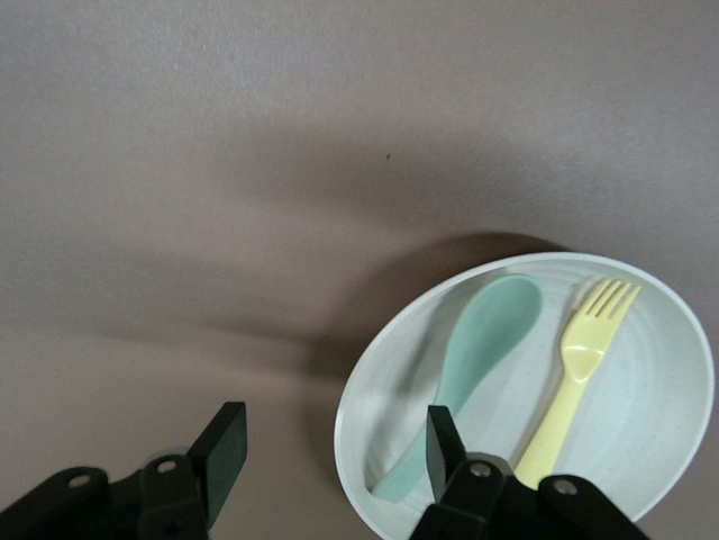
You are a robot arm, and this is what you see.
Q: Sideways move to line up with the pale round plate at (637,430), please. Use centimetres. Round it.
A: Right: 17 centimetres
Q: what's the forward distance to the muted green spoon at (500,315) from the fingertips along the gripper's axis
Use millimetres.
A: 57 millimetres
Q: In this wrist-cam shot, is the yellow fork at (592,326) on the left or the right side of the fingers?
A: Right
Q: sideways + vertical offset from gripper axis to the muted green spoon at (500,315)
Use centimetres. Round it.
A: Right: 8 centimetres, up: 4 centimetres
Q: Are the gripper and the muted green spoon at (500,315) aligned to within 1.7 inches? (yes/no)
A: No
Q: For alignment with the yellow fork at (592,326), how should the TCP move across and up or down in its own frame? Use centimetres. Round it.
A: Right: 13 centimetres, up: 3 centimetres
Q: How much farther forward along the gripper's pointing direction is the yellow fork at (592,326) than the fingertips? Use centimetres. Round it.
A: 7 centimetres
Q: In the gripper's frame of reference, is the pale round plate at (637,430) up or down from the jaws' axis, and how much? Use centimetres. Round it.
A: Down: 4 centimetres
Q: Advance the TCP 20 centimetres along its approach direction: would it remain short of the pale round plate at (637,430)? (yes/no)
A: No
